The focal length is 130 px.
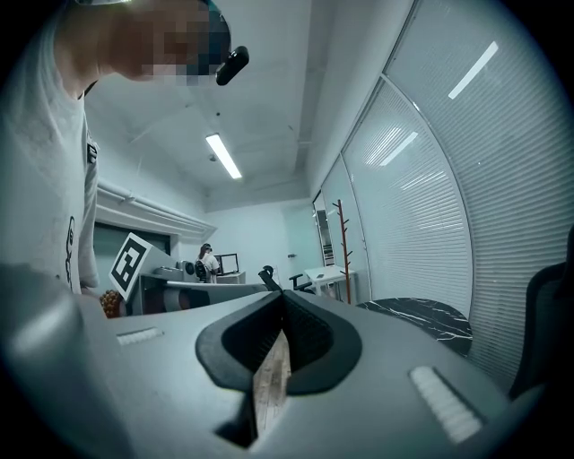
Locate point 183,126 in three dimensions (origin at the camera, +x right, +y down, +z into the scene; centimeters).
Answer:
(-186.5, -181.8, 178.7)

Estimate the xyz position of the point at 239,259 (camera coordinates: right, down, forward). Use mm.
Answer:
(-1305, 970, 3722)

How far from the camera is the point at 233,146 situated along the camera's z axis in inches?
104.37

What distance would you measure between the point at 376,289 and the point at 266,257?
287.4cm

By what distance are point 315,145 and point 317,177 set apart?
0.716m

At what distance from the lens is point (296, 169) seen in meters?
4.030

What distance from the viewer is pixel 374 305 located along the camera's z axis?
84.7 cm

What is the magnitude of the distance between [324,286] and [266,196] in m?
3.062

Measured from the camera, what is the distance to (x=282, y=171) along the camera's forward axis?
13.184ft

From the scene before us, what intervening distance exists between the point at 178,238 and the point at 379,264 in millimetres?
3926

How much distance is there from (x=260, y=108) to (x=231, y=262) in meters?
3.424

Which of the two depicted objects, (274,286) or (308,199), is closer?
(274,286)

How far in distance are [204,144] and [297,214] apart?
290.3 cm

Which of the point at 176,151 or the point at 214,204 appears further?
the point at 214,204

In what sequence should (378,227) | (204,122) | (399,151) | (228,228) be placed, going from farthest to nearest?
1. (228,228)
2. (204,122)
3. (378,227)
4. (399,151)

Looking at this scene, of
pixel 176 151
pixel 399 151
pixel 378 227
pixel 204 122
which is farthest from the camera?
pixel 176 151

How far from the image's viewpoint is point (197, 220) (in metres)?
2.964

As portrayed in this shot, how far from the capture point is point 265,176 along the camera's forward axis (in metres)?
4.098

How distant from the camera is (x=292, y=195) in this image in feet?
13.017

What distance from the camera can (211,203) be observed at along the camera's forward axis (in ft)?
13.288

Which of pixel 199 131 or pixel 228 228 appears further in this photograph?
pixel 228 228

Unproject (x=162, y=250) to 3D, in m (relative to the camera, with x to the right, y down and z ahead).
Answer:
(-2.958, 0.598, 2.581)

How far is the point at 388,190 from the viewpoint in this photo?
1018 millimetres
